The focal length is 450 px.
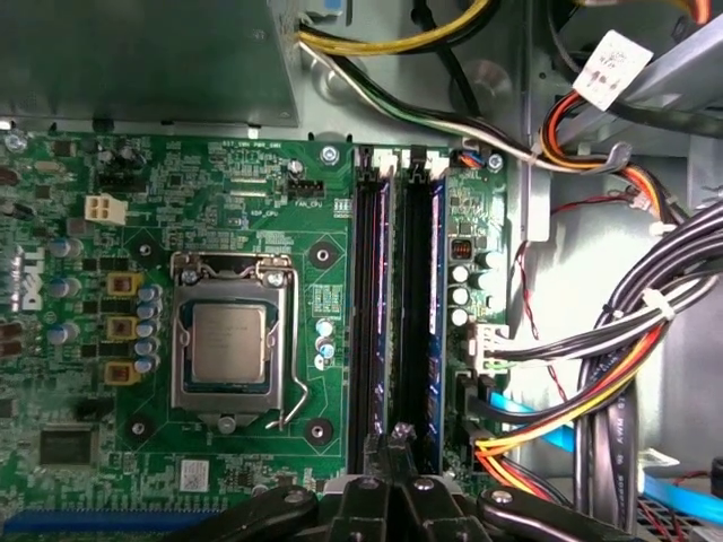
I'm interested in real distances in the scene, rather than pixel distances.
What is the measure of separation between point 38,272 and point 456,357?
0.18 m

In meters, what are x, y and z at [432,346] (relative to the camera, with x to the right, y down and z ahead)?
(0.028, 0.027, 0.176)

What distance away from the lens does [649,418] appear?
0.22 m

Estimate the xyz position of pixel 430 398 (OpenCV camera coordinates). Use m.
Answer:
(0.028, 0.047, 0.174)

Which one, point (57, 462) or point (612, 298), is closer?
point (612, 298)

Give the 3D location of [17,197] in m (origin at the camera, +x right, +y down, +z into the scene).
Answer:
(-0.145, -0.034, 0.187)

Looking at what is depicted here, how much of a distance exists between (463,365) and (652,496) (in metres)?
0.08

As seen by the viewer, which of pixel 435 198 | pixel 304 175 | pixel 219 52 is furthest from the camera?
pixel 304 175

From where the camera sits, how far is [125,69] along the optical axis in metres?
0.15

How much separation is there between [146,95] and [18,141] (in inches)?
2.56

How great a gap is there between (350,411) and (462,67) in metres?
0.17

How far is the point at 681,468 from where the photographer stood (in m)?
0.22

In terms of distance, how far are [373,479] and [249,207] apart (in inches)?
4.98

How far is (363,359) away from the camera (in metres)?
0.19

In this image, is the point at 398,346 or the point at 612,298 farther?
the point at 398,346

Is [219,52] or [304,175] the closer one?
[219,52]

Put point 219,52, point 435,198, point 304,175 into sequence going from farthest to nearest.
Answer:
point 304,175 → point 435,198 → point 219,52

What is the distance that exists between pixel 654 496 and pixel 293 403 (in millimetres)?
141

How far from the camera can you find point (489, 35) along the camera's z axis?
210 millimetres

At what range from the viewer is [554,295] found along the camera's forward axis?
0.698ft

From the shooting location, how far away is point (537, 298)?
0.694 feet

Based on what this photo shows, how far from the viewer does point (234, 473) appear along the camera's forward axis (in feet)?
0.62

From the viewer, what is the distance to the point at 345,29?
8.14 inches
